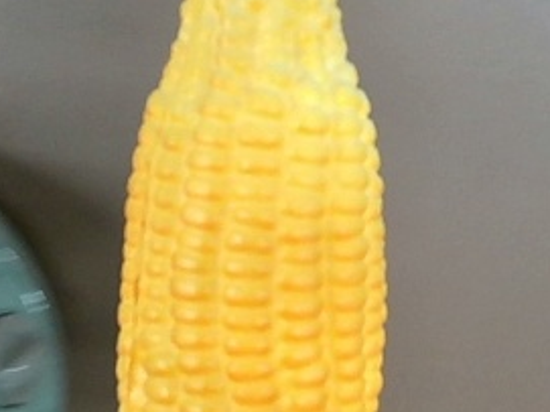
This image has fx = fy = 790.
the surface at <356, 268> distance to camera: 12.2 cm
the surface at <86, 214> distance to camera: 41.1 cm
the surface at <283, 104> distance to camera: 11.8 cm
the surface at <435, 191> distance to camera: 38.4 cm
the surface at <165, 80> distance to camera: 12.9 cm
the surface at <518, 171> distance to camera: 37.5 cm
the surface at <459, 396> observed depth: 41.7 cm
